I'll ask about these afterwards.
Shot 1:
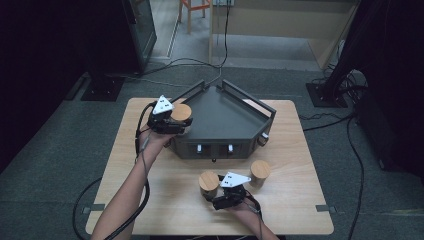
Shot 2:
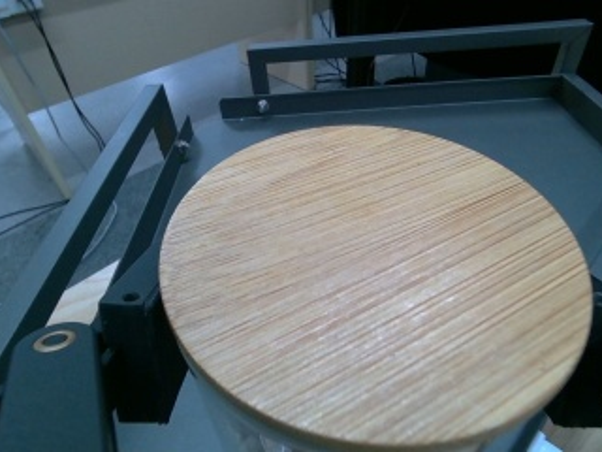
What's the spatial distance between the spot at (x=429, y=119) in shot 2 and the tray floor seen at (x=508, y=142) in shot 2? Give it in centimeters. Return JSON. {"value_cm": 5.7}
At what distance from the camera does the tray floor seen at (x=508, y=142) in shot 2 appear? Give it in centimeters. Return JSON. {"value_cm": 27.2}
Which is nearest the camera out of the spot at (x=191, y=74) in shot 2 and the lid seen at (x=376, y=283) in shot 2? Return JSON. {"value": "lid seen at (x=376, y=283) in shot 2"}
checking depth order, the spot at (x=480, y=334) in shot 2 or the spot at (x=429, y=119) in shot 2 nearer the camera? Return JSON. {"value": "spot at (x=480, y=334) in shot 2"}
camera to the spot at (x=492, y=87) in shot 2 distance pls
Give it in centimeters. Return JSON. {"value_cm": 30.8}
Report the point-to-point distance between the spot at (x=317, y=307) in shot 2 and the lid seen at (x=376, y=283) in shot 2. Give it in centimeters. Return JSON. {"value_cm": 1.1}
